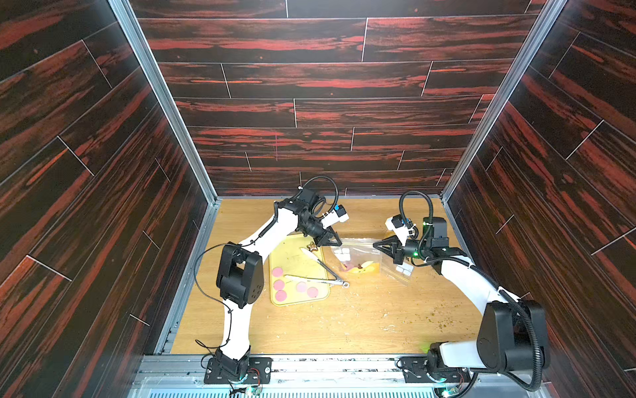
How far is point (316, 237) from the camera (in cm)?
79.1
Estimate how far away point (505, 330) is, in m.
0.42
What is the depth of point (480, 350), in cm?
47.7
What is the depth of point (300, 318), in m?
0.86
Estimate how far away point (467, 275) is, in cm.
54.4
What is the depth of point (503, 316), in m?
0.42
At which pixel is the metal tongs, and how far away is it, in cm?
(336, 280), 91.2 cm
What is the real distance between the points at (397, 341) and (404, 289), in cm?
19.4
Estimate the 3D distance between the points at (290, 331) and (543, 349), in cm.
65.4
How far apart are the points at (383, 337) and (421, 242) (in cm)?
35.8
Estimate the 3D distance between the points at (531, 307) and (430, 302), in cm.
47.9
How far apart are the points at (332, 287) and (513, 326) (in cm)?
64.1
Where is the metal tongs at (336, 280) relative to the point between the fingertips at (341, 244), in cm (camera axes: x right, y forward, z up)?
-1.5, 6.4, -14.1
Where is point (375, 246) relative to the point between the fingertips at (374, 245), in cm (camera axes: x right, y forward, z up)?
0.3, -0.5, -0.3
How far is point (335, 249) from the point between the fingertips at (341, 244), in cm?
2.7
